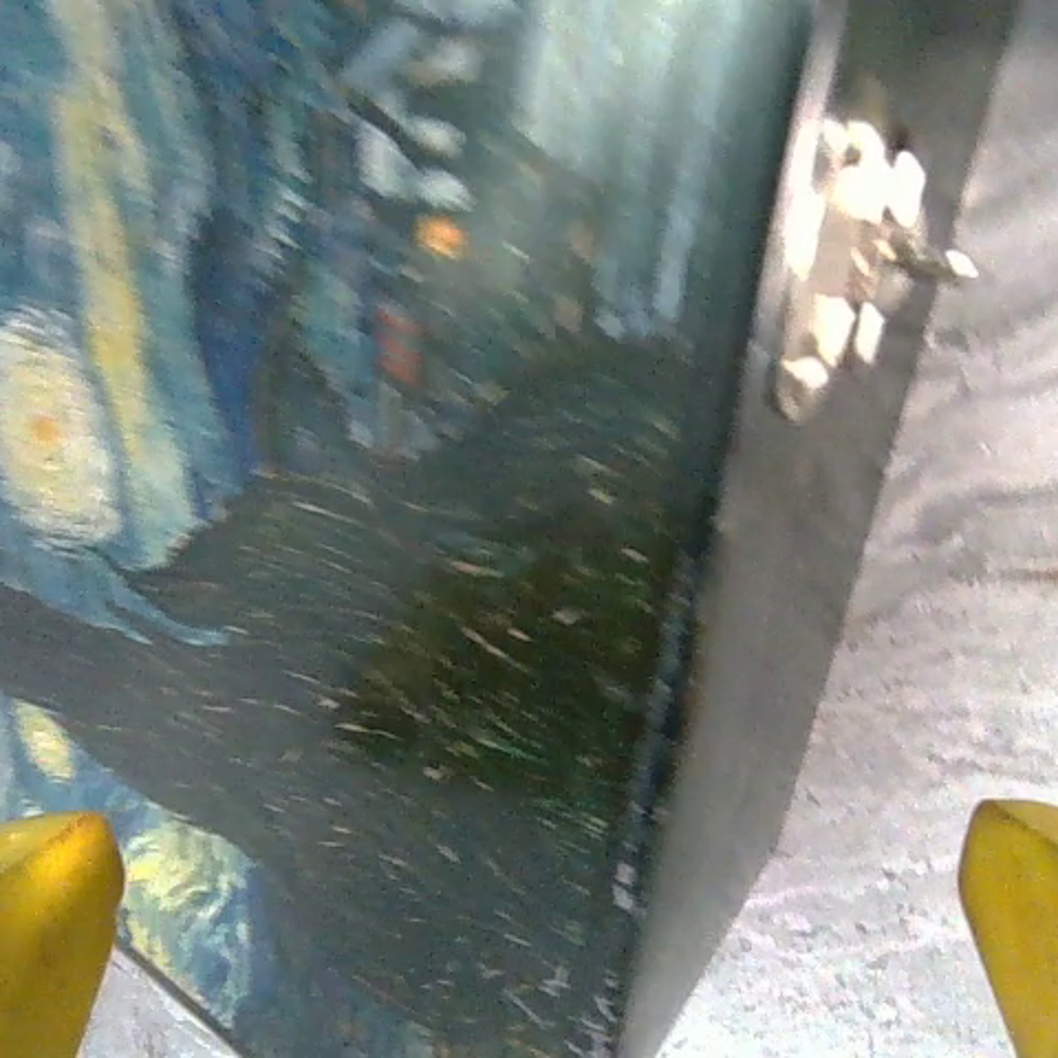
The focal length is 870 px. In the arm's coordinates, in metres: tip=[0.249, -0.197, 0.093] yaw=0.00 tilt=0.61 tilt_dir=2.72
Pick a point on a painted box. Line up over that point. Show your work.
Painted box: pixel (318, 497)
Going straight down, the gripper lands at: (524, 849)
Error right in the picture ≈ -0.018 m
Error up in the picture ≈ 0.039 m
Picture right, in the arm's axes = (cos(yaw), sin(yaw)) = (cos(0.00), sin(0.00)) = (1.000, 0.000)
Picture up, in the arm's axes = (-sin(yaw), cos(yaw)) = (0.000, 1.000)
Move = error right · picture right + error up · picture up = -0.018 · (1.000, 0.000) + 0.039 · (0.000, 1.000) = (-0.018, 0.039) m
Goal = tip + move = (0.249, -0.197) + (-0.018, 0.039) = (0.231, -0.158) m
Length of the move = √((-0.018)² + 0.039²) = 0.043 m
Lined up already (within 0.02 m)? 0.043 ≥ 0.02, so no
